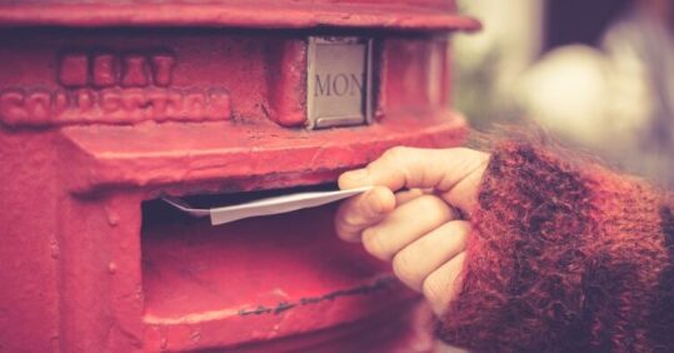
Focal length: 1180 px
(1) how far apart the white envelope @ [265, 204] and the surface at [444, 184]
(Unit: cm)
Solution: About 13.6 cm
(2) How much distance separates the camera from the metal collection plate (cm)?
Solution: About 76.8 cm
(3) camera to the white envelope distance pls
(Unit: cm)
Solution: About 71.2 cm
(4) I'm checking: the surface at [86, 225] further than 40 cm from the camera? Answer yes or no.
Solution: Yes
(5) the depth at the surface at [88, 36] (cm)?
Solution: About 69.5 cm
